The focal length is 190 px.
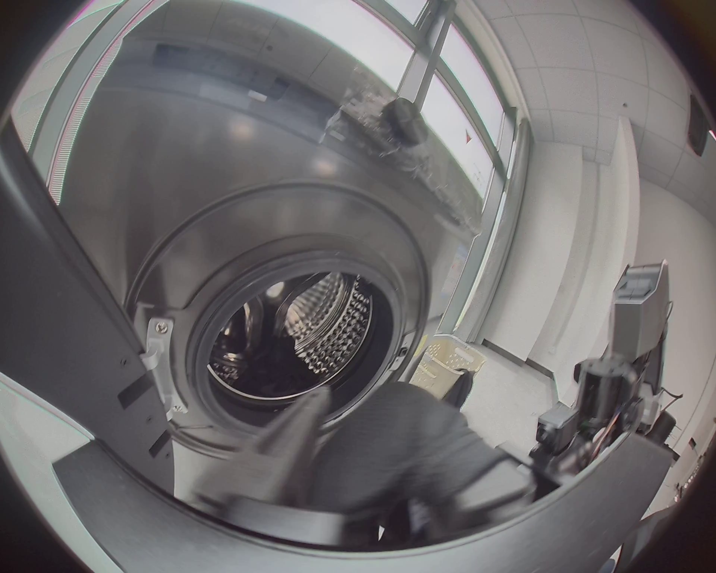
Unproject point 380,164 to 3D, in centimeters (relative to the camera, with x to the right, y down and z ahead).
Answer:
(2.4, -13.1, 18.5)

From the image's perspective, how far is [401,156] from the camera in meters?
0.192

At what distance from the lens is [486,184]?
163.3 centimetres

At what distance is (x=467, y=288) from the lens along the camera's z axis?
1.874 meters

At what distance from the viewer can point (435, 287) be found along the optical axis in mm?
353

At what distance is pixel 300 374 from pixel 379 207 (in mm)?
386

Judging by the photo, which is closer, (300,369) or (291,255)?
(291,255)

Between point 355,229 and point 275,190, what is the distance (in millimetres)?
97

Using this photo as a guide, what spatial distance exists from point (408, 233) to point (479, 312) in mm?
2066

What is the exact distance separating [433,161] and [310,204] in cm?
18.8

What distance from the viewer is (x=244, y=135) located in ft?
0.366

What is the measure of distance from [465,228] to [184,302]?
0.433 metres

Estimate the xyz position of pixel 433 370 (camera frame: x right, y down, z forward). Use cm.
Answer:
(27.8, 30.7, 64.8)

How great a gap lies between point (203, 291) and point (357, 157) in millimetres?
192

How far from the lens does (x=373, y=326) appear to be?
383 millimetres

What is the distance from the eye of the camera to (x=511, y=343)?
6.050 ft

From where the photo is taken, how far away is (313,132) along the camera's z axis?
0.454 feet

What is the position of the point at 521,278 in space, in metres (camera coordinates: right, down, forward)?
(1.859, -0.097, 1.799)

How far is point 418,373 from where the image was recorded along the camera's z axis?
69.8cm

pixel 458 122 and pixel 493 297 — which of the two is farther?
pixel 493 297

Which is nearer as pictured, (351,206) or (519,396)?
(351,206)

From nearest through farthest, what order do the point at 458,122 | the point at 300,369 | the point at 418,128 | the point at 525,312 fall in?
the point at 418,128 → the point at 300,369 → the point at 458,122 → the point at 525,312

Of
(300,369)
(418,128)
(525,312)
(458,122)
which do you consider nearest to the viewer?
(418,128)
